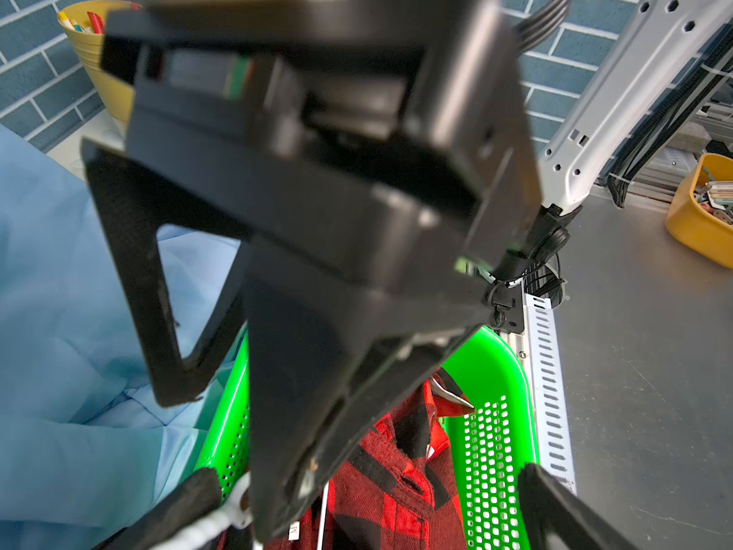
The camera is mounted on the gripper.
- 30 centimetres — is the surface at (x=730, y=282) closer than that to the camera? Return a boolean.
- false
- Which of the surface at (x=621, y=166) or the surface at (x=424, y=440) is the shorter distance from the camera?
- Going with the surface at (x=424, y=440).
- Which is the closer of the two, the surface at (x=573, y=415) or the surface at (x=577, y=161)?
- The surface at (x=577, y=161) is the nearer one.
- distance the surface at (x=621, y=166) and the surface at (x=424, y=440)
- That's roughly 63.4 centimetres.
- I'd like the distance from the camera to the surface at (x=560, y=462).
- Approximately 34.2 centimetres.
